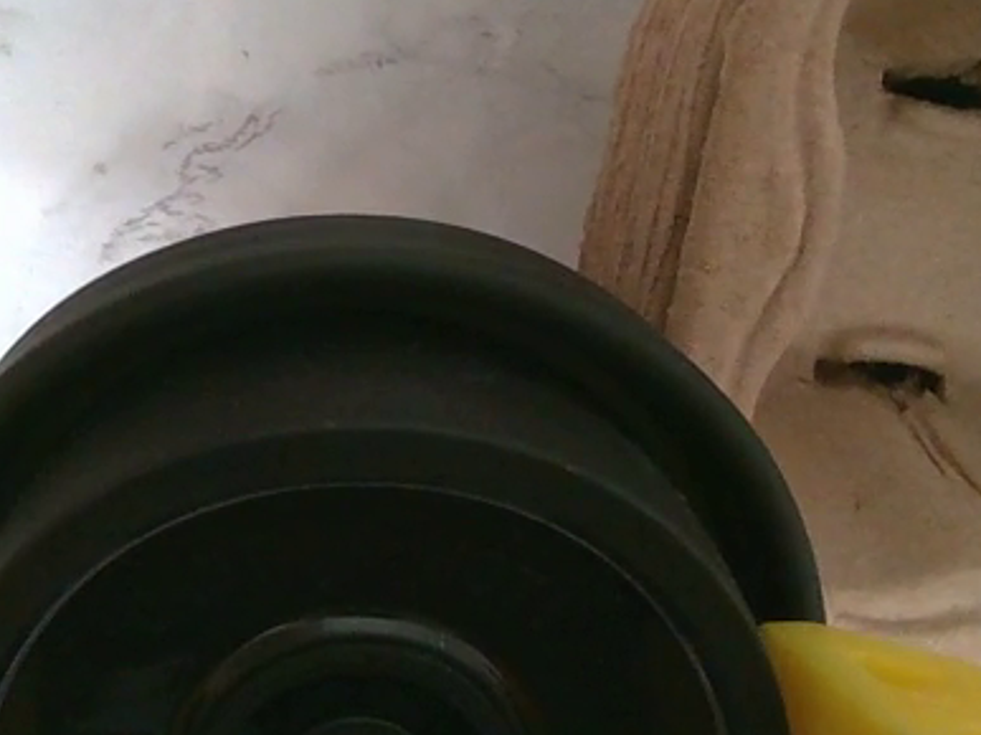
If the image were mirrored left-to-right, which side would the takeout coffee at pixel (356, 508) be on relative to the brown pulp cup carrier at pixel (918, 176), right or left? right
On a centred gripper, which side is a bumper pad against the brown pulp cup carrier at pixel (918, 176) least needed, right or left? left
